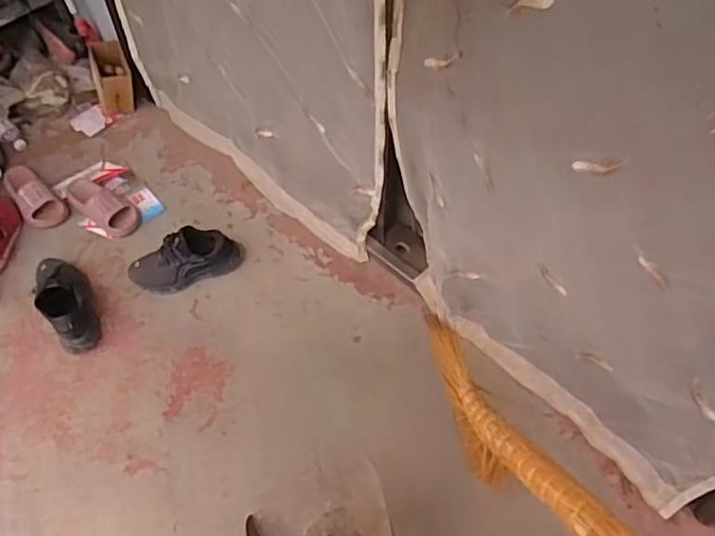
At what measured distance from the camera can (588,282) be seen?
113.6 centimetres

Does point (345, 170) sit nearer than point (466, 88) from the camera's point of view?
No

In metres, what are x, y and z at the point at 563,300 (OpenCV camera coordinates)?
(0.392, 0.061, 1.216)

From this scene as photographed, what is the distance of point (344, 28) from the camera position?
1186 millimetres

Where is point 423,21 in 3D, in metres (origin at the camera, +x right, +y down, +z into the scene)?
(0.107, -0.403, 1.047)

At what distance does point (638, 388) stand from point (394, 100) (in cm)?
71.5

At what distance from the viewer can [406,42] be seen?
43.96 inches

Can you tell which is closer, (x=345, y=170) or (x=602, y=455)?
(x=602, y=455)

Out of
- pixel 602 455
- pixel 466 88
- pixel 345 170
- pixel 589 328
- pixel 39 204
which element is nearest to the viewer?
pixel 466 88

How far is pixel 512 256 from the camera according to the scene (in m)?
1.252

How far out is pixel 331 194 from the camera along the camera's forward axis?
1605 mm

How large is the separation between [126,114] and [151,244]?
54.6 centimetres

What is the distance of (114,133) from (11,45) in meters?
0.462

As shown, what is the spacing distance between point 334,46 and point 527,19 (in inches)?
18.15

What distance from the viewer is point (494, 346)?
1.464m

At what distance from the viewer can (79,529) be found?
1.285m

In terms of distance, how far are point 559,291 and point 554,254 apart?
8.8cm

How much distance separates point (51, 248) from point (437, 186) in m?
1.074

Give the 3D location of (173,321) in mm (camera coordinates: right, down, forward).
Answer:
(-451, 131, 1570)

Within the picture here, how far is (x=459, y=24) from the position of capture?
982mm

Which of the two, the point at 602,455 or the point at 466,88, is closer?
the point at 466,88

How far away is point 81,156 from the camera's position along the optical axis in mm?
1905

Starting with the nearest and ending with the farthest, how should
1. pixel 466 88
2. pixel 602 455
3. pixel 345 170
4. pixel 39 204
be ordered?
pixel 466 88 → pixel 602 455 → pixel 345 170 → pixel 39 204
